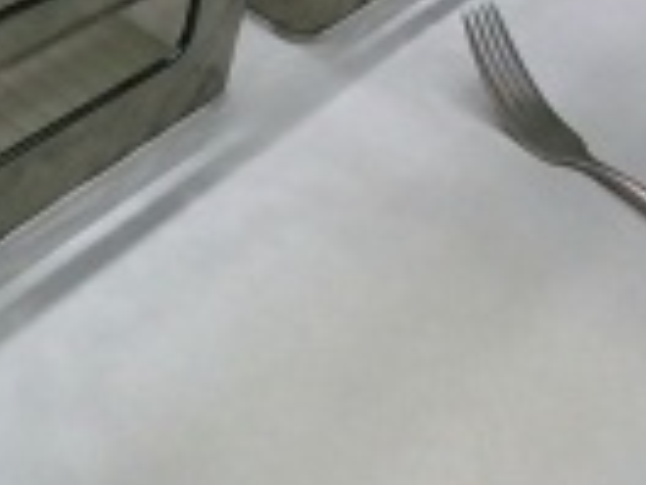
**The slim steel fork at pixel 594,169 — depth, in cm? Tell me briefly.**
The depth is 36.0 cm.

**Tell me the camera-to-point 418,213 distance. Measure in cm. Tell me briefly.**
Roughly 32.8 cm from the viewpoint.

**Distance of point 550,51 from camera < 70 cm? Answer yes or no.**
Yes.

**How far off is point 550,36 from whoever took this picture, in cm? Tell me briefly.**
Close to 41.6 cm.

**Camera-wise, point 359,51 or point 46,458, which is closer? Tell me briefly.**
Point 46,458, I think.

